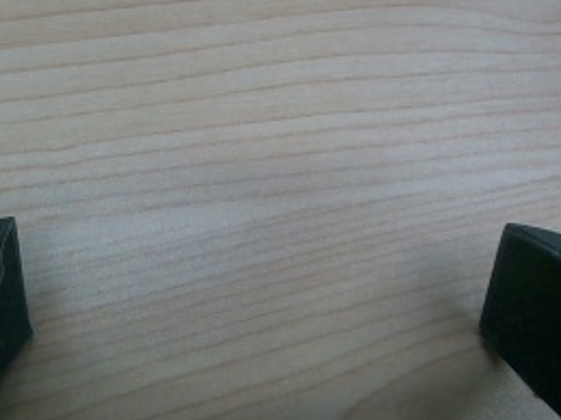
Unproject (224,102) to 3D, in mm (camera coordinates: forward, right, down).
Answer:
(123, -15, -28)

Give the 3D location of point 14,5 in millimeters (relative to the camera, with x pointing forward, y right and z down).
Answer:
(128, -78, -60)

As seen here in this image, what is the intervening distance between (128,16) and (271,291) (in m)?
0.089

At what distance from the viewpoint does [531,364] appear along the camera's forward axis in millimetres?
78

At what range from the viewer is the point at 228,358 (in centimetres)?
9.6

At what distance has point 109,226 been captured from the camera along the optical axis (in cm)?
10.4

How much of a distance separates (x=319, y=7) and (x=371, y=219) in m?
0.068

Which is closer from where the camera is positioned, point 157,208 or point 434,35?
point 157,208

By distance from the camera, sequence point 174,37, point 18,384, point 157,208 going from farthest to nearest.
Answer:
1. point 174,37
2. point 157,208
3. point 18,384

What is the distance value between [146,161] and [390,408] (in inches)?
3.03

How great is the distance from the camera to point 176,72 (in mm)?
125

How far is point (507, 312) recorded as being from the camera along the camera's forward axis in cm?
8.3

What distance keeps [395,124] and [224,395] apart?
0.079m

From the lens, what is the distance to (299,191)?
115mm

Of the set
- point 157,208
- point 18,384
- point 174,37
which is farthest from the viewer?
point 174,37

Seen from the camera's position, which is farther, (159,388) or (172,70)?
(172,70)

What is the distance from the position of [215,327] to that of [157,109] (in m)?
0.058

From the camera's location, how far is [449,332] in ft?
0.345

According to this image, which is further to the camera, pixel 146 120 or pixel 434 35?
pixel 434 35

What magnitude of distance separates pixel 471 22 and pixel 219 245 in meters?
0.100

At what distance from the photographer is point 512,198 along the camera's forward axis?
0.399 feet

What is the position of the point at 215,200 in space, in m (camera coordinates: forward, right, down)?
(0.111, -0.016, -0.002)

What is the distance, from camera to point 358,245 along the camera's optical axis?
111 mm
